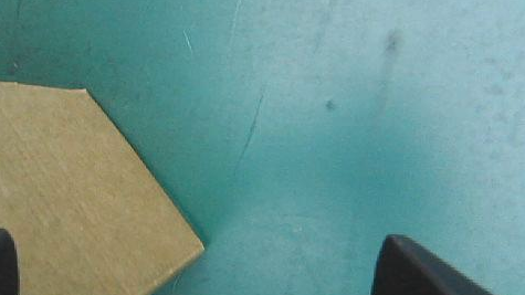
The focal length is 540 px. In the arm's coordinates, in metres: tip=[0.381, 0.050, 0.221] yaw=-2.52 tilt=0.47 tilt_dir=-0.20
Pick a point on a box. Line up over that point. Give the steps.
Box: at (3, 175)
Spot straight below the gripper: (290, 188)
Error right in the image ~ -0.079 m
Error up in the image ~ 0.013 m
Image right, in the arm's axes = (cos(yaw), sin(yaw)) = (cos(-2.52), sin(-2.52)) = (-0.813, -0.582)
Image up, in the arm's axes = (-sin(yaw), cos(yaw)) = (0.582, -0.813)
Move = error right * image right + error up * image up = -0.079 * (-0.813, -0.582) + 0.013 * (0.582, -0.813) = (0.072, 0.035) m
New position = tip + move = (0.381, 0.050) + (0.072, 0.035) = (0.453, 0.085) m
Length of the move = sqrt(0.072**2 + 0.035**2) = 0.080 m
Lined up to begin with (within 0.02 m)? 0.080 >= 0.02, so no
